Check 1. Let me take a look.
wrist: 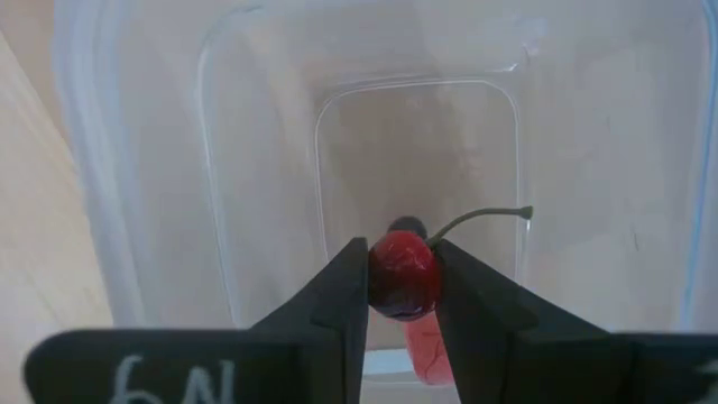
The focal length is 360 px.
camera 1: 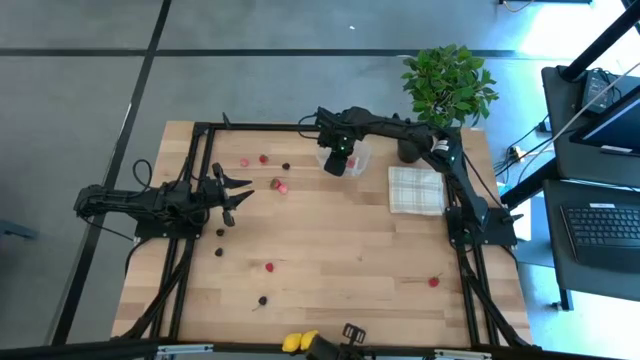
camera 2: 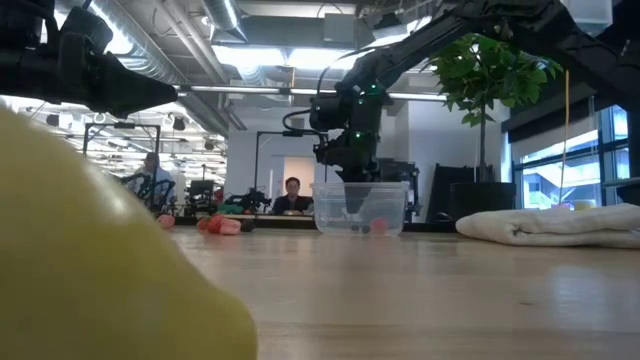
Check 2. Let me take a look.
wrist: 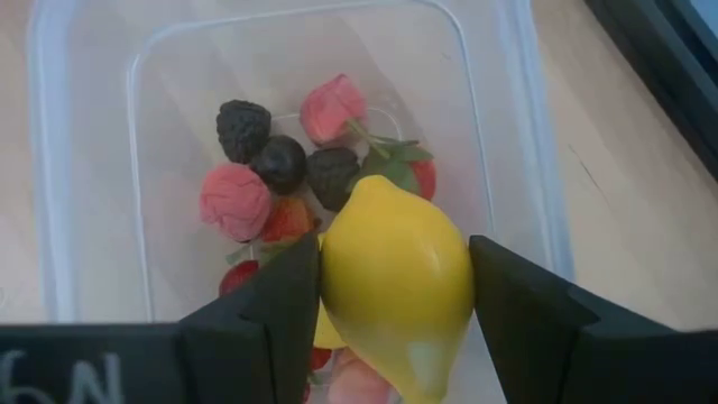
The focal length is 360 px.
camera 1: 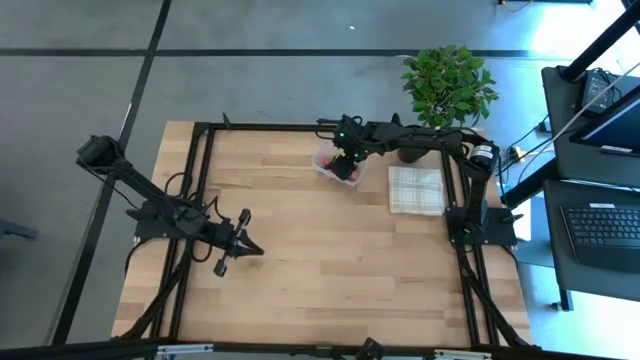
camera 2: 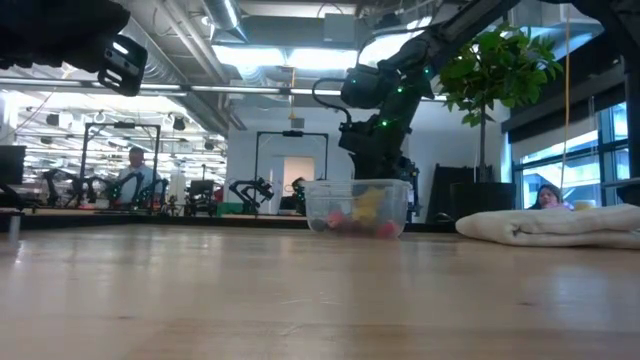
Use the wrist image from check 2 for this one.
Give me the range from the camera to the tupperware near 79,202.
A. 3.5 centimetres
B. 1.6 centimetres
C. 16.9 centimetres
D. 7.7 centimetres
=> C. 16.9 centimetres
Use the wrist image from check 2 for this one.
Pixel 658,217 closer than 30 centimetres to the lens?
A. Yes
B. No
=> A. Yes
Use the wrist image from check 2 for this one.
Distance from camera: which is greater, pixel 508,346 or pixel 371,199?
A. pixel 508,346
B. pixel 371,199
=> B. pixel 371,199
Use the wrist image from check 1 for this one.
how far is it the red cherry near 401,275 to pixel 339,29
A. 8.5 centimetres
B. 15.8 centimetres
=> A. 8.5 centimetres
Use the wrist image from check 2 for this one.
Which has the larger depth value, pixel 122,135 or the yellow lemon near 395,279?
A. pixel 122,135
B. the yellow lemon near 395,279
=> A. pixel 122,135
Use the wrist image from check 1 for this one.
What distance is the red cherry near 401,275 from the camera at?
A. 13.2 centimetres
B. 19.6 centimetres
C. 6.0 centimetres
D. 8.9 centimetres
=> D. 8.9 centimetres
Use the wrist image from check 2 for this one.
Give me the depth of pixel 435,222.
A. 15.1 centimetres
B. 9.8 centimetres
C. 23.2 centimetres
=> B. 9.8 centimetres
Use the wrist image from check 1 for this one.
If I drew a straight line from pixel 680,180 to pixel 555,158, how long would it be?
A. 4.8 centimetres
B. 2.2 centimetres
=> A. 4.8 centimetres
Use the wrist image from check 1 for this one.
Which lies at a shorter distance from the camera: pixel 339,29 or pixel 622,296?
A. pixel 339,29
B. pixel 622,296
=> A. pixel 339,29
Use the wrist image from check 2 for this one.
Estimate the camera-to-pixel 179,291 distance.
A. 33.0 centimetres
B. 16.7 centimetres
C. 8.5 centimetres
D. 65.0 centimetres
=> B. 16.7 centimetres
